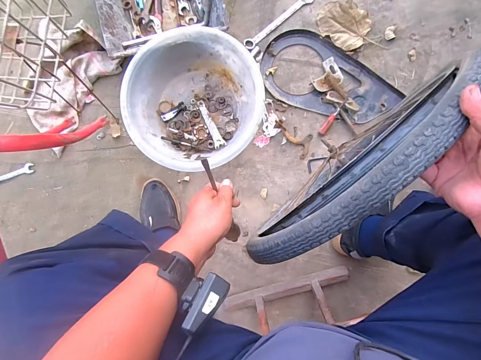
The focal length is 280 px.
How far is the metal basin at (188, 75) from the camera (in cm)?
71.0
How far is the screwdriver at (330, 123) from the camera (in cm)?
74.4
